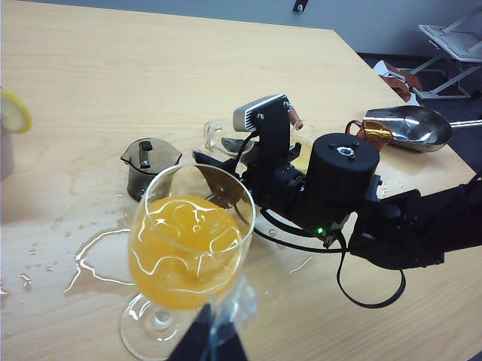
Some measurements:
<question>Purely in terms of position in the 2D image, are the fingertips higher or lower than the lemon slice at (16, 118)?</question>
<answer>lower</answer>
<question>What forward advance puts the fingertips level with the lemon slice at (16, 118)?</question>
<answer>24.6 cm</answer>
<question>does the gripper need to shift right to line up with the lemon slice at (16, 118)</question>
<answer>no</answer>
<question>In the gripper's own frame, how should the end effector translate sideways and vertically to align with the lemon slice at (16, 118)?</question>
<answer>21.2 cm to the left, then 2.6 cm down</answer>
